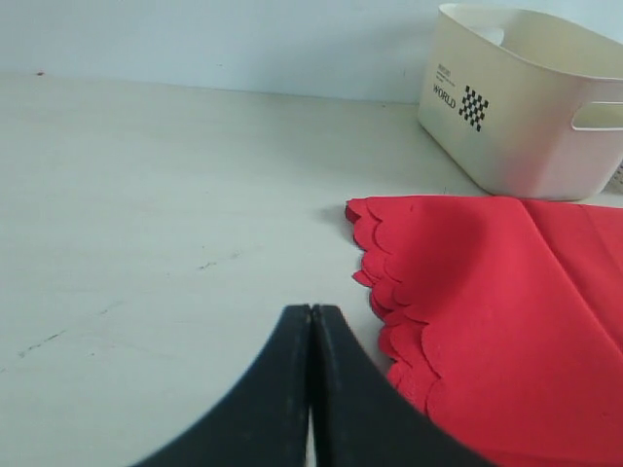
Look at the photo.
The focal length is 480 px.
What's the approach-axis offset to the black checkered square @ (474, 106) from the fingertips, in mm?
412
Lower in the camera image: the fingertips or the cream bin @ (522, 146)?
the fingertips
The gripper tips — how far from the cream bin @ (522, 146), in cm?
41
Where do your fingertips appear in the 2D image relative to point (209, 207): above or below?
below
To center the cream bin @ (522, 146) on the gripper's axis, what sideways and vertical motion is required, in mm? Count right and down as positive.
201, 31
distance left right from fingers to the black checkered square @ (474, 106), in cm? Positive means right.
17
